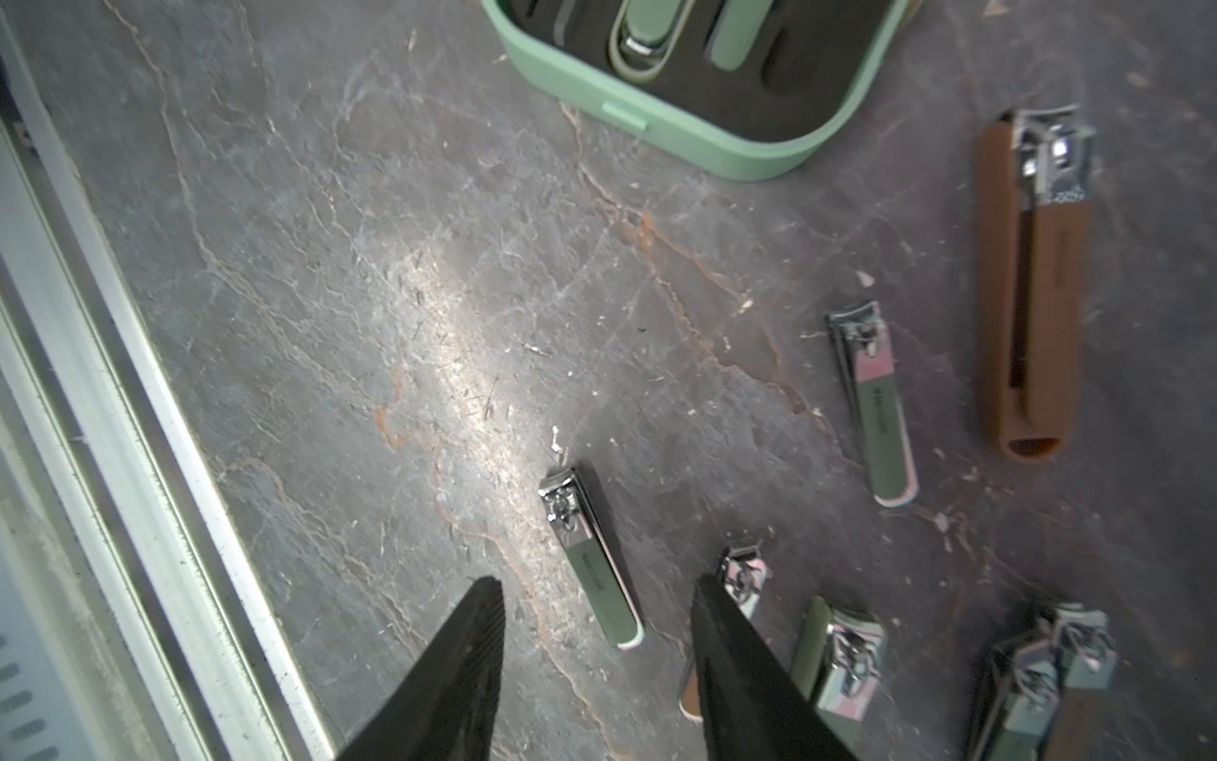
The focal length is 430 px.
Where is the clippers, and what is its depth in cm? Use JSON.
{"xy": [590, 557], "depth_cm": 12.7}
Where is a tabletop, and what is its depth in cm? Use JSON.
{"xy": [315, 264], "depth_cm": 14.0}
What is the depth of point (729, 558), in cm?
12.7
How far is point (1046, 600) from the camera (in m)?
0.13
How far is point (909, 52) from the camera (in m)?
0.12
